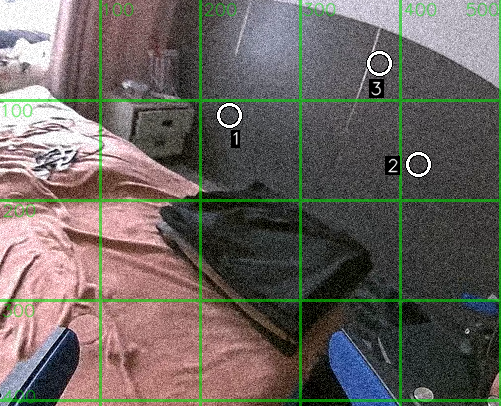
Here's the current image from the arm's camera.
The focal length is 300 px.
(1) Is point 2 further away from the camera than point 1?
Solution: No
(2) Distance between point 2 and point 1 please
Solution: 3 ft
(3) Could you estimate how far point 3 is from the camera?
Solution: 4 ft
